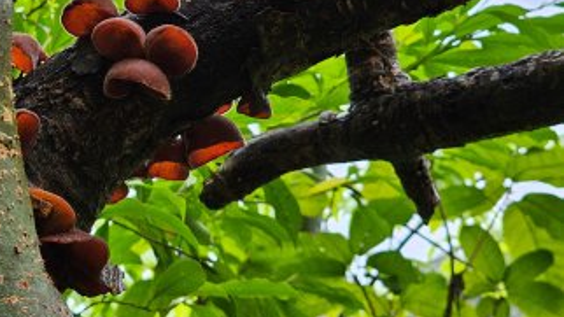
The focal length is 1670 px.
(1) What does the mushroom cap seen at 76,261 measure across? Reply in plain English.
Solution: About 5.7 cm.
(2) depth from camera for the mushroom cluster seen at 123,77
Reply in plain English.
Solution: 116.3 cm, roughly.
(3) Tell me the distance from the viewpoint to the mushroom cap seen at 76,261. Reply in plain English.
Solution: The mushroom cap seen at 76,261 sits about 110.3 cm away.
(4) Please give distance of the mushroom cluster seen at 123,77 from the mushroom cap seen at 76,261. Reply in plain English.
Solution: Somewhere around 14.1 cm.
